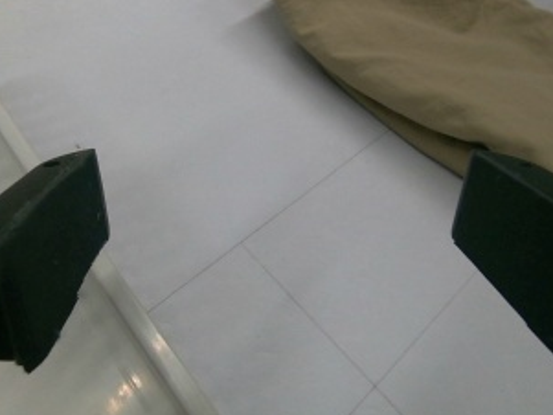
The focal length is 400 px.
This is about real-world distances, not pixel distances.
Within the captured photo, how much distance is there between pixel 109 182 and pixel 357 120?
15.9 centimetres

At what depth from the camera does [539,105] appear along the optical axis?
0.727 ft

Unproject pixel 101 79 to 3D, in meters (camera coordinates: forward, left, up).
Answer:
(0.262, 0.118, 0.086)

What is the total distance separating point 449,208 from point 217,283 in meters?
0.14

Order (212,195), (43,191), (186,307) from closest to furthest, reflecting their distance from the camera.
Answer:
(43,191)
(186,307)
(212,195)

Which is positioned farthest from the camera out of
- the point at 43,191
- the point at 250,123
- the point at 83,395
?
the point at 250,123

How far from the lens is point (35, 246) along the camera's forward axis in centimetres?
6.6

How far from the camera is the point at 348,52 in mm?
242

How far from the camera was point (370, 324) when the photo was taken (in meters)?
0.19

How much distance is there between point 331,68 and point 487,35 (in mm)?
113

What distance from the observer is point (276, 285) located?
0.20 meters

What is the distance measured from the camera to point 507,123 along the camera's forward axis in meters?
0.21

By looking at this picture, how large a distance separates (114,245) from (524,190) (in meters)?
0.18

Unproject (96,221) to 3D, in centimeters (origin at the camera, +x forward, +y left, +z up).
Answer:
(8.6, 4.0, -0.3)

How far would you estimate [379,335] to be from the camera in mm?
190

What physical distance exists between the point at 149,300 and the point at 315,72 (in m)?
0.19

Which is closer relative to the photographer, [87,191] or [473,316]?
[87,191]

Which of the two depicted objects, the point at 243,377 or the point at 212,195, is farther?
the point at 212,195

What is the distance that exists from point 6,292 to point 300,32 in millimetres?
242

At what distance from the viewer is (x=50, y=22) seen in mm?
289

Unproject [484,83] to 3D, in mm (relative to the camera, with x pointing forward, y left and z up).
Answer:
(233, -118, 71)

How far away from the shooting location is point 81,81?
25.9 centimetres
